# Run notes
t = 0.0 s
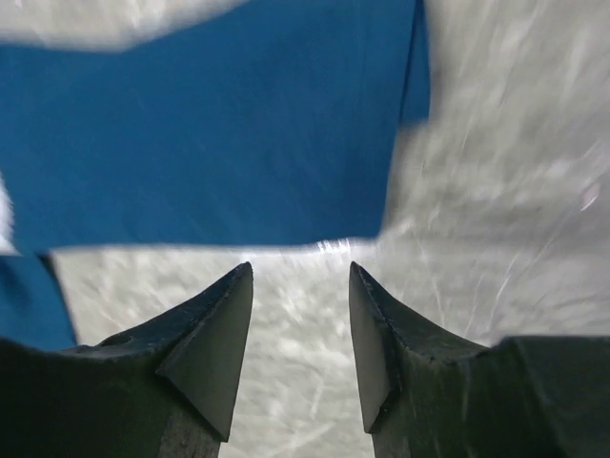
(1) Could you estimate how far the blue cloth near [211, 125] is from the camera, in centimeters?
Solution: 22.2 cm
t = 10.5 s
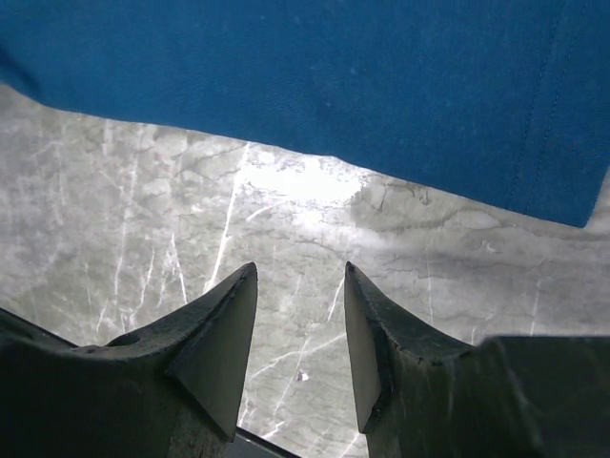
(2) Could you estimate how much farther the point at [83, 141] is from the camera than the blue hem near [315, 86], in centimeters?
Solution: 9.2 cm
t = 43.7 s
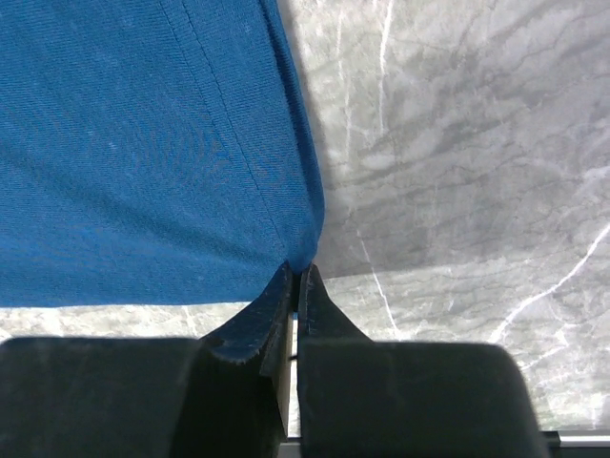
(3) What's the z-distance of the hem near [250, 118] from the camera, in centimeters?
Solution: 11.5 cm
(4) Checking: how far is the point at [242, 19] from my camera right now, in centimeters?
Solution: 9.5 cm
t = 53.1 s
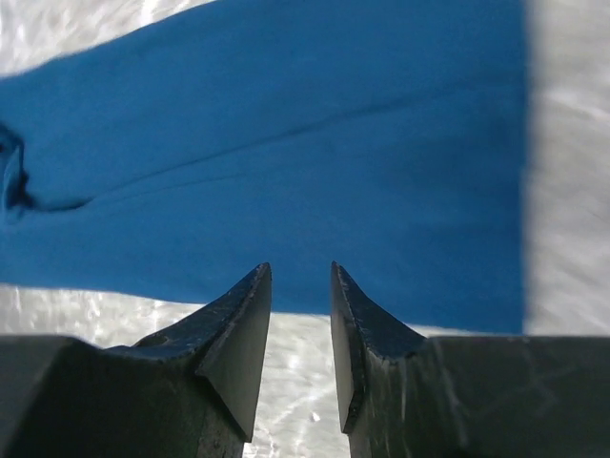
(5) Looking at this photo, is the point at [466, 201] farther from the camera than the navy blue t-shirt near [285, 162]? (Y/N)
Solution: N
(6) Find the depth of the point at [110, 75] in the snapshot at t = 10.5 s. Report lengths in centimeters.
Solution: 22.2 cm
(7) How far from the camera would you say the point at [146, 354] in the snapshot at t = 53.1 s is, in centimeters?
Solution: 6.2 cm
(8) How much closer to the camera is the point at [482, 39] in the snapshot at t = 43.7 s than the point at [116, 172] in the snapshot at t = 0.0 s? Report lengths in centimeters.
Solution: 15.8 cm
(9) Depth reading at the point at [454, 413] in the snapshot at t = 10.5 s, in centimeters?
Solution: 4.2 cm
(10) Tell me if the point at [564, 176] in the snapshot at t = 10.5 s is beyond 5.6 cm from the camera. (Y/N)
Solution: Y
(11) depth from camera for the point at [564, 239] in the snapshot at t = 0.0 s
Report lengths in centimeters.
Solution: 18.6 cm
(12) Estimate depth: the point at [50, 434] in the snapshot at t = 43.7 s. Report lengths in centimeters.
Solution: 2.9 cm
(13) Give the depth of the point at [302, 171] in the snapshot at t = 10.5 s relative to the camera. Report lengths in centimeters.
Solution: 18.5 cm
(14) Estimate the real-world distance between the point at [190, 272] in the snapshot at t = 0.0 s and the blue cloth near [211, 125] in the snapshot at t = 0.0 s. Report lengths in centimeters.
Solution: 10.3 cm
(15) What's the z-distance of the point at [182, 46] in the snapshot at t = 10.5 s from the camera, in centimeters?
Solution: 19.2 cm
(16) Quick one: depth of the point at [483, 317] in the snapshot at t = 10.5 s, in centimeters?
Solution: 16.5 cm
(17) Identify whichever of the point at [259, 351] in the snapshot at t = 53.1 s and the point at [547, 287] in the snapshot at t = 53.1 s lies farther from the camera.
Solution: The point at [547, 287] in the snapshot at t = 53.1 s
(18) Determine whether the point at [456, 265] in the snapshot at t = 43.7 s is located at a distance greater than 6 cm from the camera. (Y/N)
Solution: Y
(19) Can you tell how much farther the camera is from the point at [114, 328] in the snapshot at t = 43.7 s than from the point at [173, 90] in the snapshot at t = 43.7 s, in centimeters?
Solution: 8.2 cm
